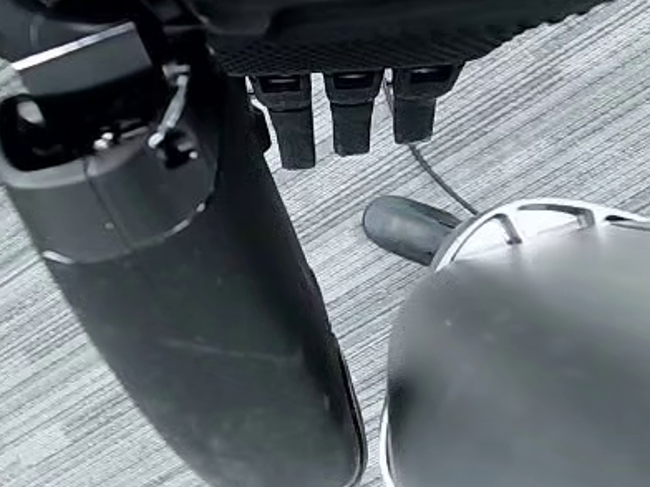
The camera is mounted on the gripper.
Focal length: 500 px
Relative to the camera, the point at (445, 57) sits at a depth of 7.2 centimetres.
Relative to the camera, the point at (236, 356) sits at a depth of 7.7 centimetres.
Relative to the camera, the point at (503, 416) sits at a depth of 11.3 centimetres.
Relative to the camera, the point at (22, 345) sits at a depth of 64.9 centimetres.
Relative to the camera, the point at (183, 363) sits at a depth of 7.4 centimetres.
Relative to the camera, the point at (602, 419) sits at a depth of 9.8 centimetres.
